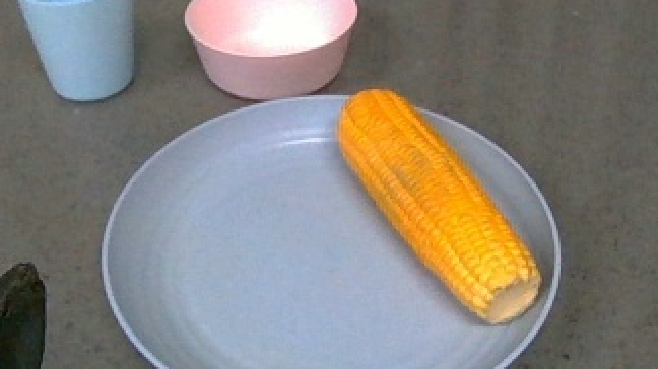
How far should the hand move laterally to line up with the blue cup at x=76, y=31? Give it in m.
left: 0.158 m

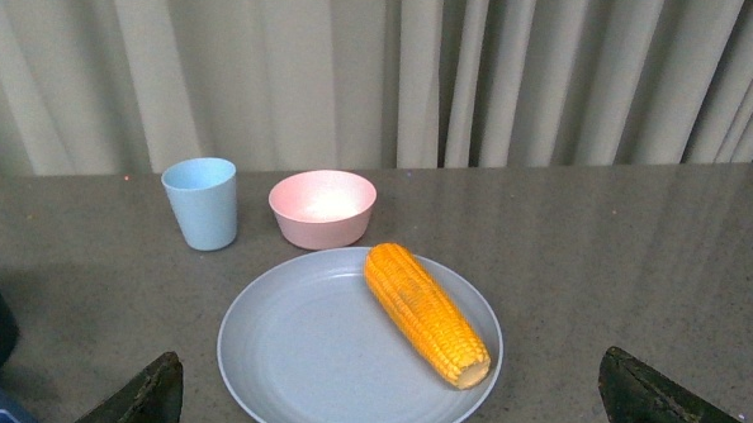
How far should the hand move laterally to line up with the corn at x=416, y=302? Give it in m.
right: 0.046 m

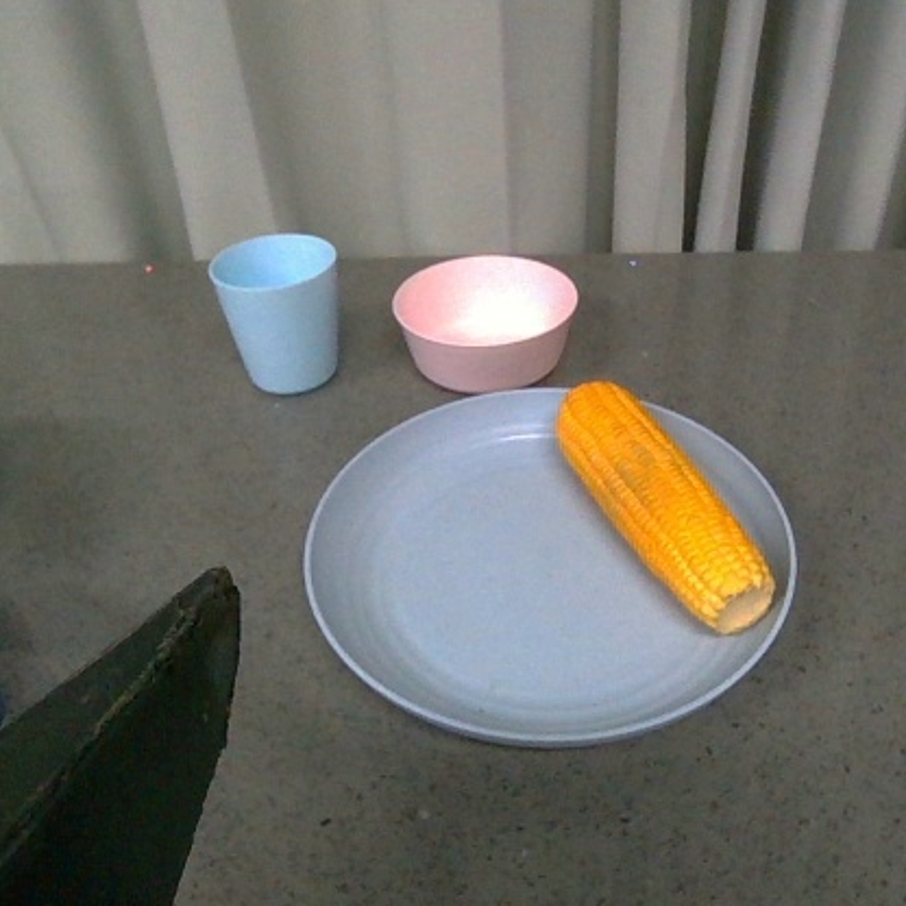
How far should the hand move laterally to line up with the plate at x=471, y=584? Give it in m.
left: 0.033 m

